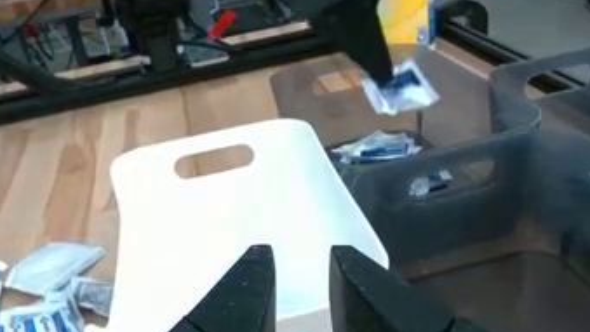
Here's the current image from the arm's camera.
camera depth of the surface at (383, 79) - 0.39 meters
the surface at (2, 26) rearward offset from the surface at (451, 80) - 1.22 meters
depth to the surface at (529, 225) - 0.37 meters
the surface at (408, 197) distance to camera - 0.34 meters
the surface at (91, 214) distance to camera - 0.49 meters
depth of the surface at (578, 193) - 0.33 meters
